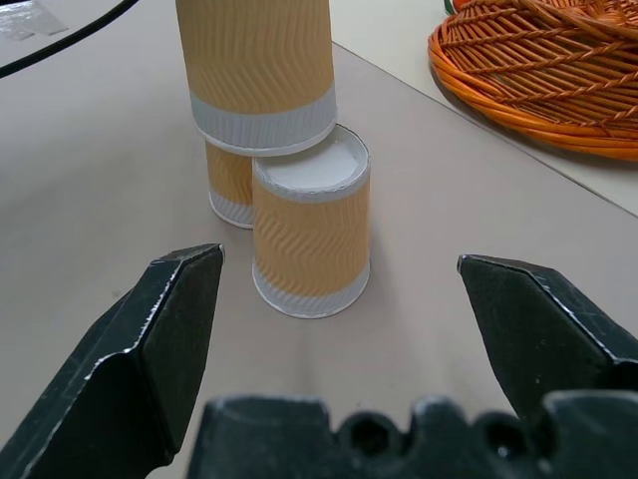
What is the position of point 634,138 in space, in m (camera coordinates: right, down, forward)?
(0.238, -0.075, 0.287)

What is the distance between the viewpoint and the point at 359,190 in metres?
0.18

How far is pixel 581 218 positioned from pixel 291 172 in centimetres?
20.9

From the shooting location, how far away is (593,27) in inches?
10.92

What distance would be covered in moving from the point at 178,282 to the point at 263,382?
0.13m

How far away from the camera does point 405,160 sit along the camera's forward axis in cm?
30.0

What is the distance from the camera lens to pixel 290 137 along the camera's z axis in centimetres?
17.7

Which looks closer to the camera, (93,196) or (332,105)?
(332,105)

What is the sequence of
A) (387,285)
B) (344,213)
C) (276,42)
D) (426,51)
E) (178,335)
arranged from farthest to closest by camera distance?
(426,51)
(387,285)
(344,213)
(276,42)
(178,335)

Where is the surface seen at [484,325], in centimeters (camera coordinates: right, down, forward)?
(4.0, 2.0, 9.2)

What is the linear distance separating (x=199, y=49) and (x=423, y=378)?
17.8cm

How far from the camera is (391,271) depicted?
0.759 feet

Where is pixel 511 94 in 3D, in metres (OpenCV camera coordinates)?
(0.158, -0.116, 0.310)

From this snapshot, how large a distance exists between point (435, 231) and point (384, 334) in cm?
8.4

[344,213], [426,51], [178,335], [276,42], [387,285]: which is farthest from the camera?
[426,51]

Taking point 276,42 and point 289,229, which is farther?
point 289,229

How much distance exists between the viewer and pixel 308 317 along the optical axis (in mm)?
210

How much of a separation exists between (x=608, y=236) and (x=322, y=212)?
7.93 inches

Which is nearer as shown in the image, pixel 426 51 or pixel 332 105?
pixel 332 105

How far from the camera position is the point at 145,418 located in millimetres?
64

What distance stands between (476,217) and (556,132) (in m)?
0.10

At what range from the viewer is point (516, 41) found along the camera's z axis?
308mm

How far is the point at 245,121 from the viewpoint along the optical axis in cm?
17.0
